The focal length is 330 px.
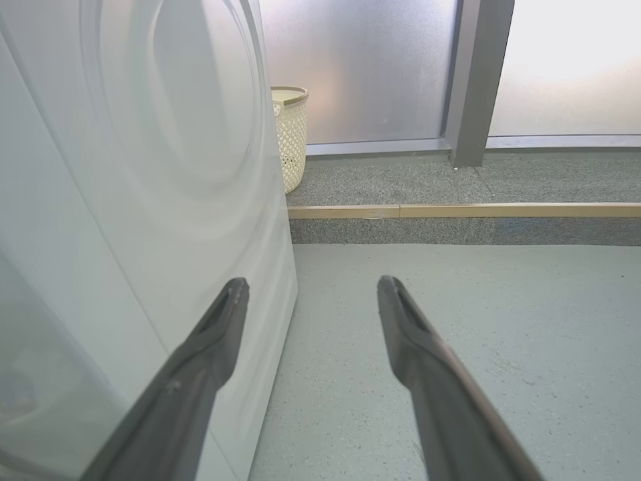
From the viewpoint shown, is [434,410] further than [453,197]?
No

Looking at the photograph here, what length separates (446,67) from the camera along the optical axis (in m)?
0.962

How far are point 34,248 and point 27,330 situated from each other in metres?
0.055

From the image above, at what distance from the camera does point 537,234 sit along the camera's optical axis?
865mm

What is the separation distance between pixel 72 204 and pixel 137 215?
54 mm

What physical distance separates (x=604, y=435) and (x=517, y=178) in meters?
0.670

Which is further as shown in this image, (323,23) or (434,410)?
(323,23)

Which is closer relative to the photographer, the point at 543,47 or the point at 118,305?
the point at 118,305

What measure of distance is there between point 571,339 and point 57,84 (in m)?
0.833

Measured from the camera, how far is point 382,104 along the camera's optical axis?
41.02 inches

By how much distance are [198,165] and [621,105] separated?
49.14 inches

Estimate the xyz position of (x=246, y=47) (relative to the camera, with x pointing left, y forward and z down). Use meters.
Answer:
(0.094, 0.412, -0.245)

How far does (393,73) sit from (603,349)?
857 millimetres

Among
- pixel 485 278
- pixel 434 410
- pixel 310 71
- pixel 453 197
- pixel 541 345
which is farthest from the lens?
pixel 310 71

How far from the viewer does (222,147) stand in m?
0.362

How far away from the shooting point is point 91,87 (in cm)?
18.9

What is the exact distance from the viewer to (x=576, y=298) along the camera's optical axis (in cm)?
72.6

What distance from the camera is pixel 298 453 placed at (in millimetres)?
503

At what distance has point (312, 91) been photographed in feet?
3.409

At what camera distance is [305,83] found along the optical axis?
1.027m

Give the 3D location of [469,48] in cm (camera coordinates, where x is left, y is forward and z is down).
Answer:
(-38.6, 85.1, -50.0)

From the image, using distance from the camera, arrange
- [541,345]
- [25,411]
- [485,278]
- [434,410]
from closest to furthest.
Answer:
[434,410]
[25,411]
[541,345]
[485,278]

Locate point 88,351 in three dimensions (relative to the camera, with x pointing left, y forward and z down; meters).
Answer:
(0.144, 0.198, 0.069)
